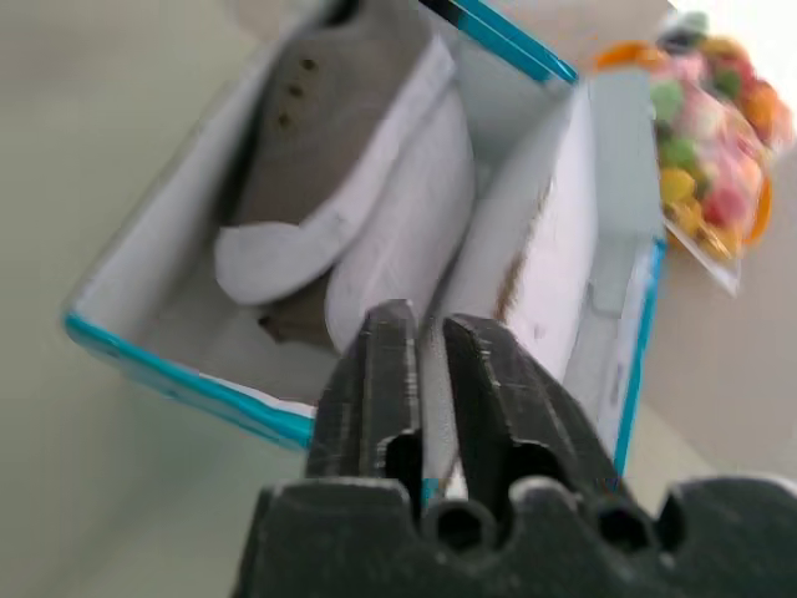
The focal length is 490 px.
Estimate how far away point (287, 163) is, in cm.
19.5
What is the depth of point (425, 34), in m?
0.236
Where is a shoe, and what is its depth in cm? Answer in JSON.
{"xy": [353, 86], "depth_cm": 20.9}
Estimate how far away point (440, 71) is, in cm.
24.3
